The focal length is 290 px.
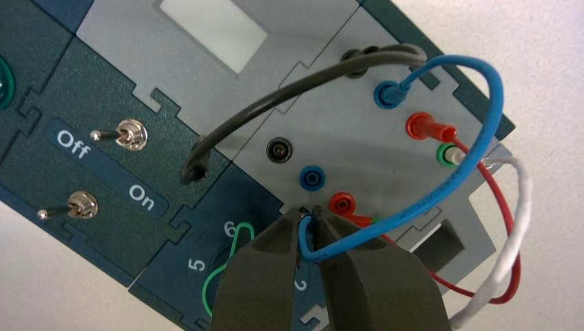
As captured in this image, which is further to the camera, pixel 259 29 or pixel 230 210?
pixel 230 210

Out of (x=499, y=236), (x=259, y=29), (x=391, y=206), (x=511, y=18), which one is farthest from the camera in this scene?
(x=499, y=236)

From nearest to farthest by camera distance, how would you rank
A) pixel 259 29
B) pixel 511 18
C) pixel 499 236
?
pixel 259 29 < pixel 511 18 < pixel 499 236

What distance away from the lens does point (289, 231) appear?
0.104m

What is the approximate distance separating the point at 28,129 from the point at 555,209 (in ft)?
1.240

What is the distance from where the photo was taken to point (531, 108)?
222mm

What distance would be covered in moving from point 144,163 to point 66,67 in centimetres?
6.1

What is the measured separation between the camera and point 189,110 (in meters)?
0.150

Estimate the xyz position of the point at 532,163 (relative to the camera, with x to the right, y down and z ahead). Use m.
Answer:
(0.197, -0.003, 0.233)

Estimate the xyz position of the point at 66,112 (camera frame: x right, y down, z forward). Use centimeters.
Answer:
(-11.7, -2.9, 15.3)

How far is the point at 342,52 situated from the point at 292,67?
2.5 centimetres

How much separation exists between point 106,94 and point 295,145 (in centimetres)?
10.1

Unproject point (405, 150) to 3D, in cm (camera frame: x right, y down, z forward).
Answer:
(6.1, -0.8, 15.1)

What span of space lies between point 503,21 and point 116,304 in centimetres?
41.4

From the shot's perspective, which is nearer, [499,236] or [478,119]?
[478,119]

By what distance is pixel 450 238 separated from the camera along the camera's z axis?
6.82 inches

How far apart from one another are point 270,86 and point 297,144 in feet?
0.105

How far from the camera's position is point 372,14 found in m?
0.134

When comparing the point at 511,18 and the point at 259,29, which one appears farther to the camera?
the point at 511,18

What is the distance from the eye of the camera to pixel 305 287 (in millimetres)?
175

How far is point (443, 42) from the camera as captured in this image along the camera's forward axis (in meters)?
0.213

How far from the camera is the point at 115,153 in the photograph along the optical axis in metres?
0.158

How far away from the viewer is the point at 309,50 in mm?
140
